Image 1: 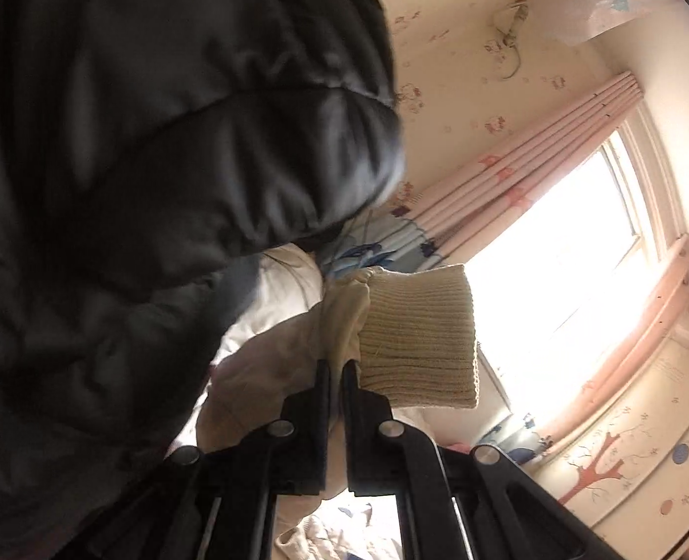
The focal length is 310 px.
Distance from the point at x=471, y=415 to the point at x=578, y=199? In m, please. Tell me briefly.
Around 1.28 meters.

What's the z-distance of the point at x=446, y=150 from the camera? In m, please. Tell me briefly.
I'd say 1.05 meters.

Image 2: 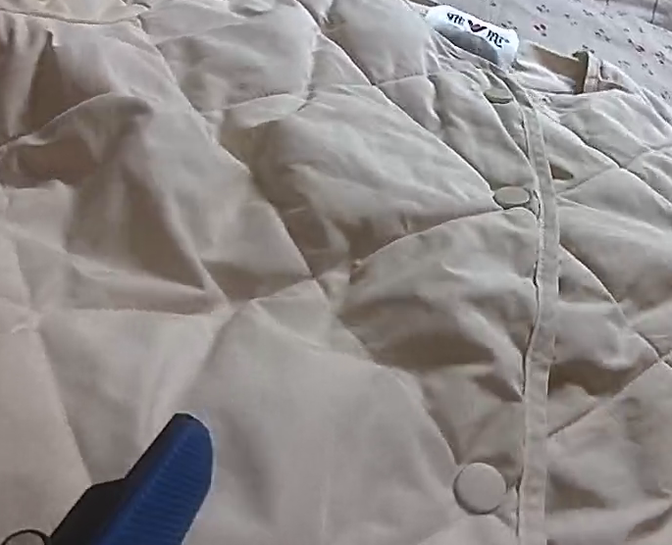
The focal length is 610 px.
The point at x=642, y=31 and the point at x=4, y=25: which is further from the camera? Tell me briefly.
The point at x=642, y=31 is the more distant one.

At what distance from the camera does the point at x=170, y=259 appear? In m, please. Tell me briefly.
The depth is 0.20 meters.

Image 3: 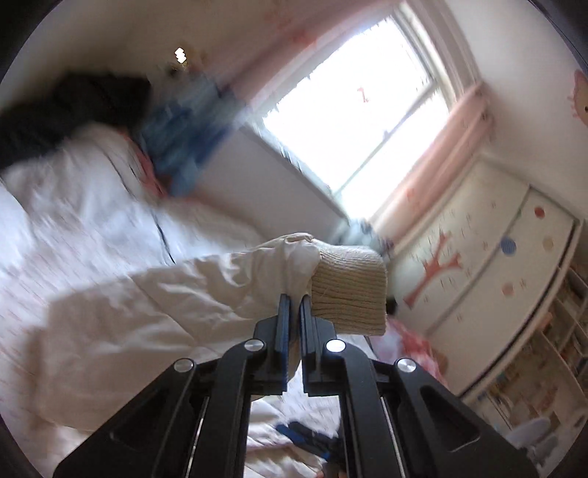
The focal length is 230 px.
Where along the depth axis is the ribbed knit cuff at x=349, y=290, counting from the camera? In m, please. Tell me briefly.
That's 0.13 meters.

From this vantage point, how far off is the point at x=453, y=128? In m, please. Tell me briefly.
Close to 1.09 meters.

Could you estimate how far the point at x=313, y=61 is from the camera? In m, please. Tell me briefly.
I'd say 0.89 meters.

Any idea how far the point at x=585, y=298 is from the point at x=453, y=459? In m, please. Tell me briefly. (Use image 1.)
That's roughly 1.83 meters.

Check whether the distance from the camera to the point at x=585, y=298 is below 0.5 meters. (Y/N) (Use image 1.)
N

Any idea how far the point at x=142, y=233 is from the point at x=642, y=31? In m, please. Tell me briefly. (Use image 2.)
Estimated: 0.52 meters.

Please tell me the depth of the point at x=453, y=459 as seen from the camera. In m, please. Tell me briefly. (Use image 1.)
It's 0.07 meters away.

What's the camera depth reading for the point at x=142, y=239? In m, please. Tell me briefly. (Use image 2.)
It's about 0.20 meters away.

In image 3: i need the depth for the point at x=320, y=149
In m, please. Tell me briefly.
I'd say 1.22 meters.

